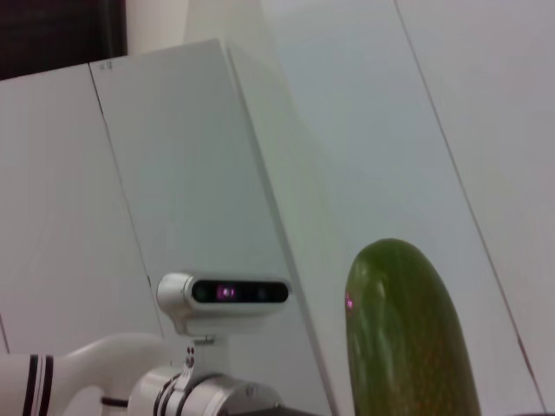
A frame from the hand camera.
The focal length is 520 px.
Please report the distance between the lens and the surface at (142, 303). 1.33 metres.
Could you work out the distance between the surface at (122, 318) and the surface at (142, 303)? 0.06 metres.
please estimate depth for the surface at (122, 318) 1.31 metres.
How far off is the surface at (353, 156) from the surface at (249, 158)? 0.57 metres.
